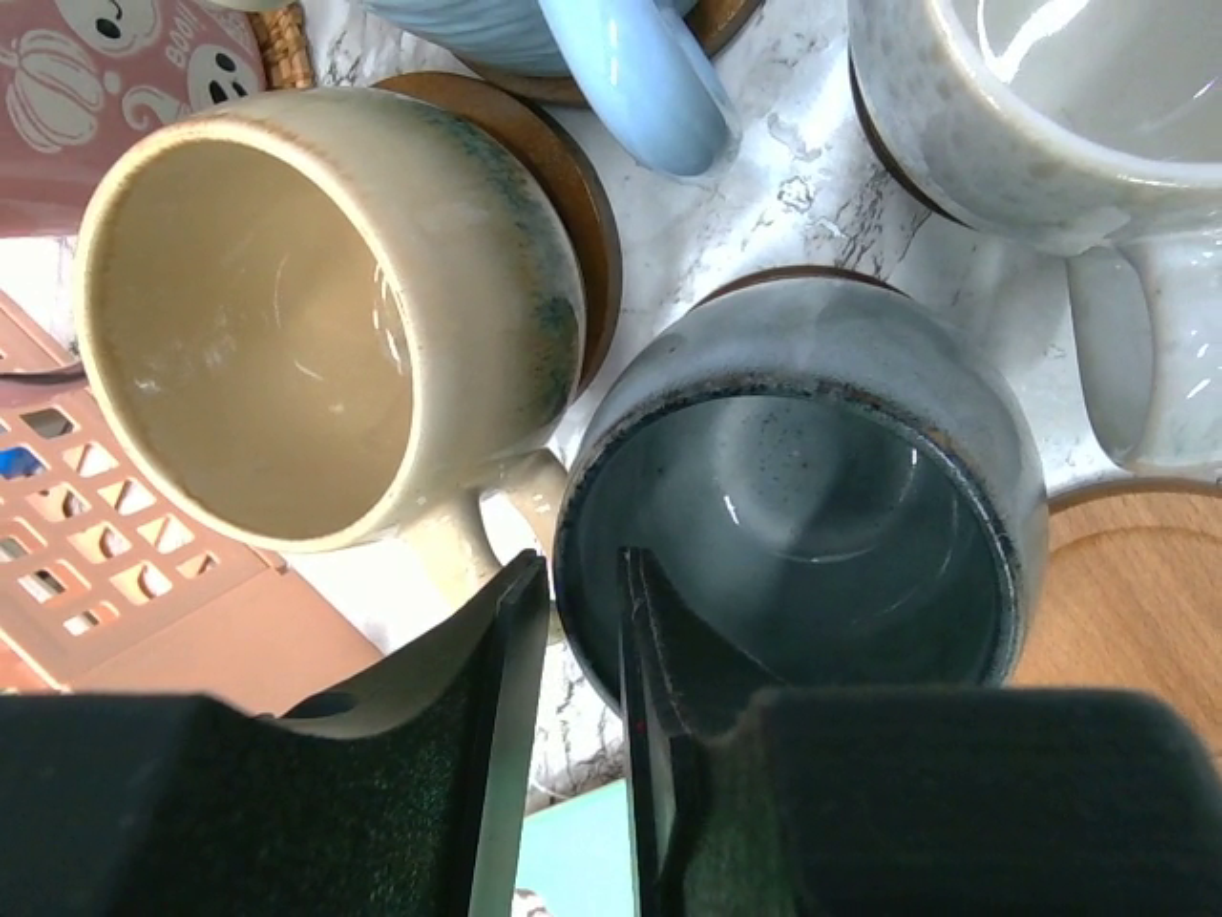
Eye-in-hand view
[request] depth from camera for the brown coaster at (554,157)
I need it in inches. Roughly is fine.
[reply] 8 inches
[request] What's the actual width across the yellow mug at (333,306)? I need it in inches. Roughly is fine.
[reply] 4 inches
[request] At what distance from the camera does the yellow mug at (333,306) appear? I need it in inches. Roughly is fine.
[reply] 8 inches
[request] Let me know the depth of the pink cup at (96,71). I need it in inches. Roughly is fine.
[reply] 7 inches
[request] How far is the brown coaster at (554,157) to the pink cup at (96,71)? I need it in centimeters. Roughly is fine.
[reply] 11 centimeters
